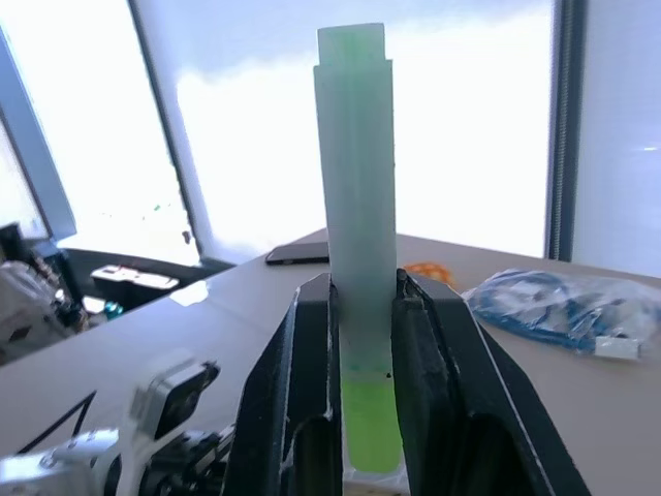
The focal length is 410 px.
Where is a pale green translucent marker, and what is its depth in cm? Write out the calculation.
Pixel: (356, 208)
Opposite edges: (329, 251), (394, 248)
Size in pixels = √((394 - 329)² + (251 - 248)²) = 65 px
Physical size ≈ 1.4 cm
Depth = focal length × physical size / size in pixels = 410 × 1.4 / 65 = 8.8 cm
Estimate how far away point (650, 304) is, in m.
0.428
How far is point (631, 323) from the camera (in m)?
0.413
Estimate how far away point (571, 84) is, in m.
0.704
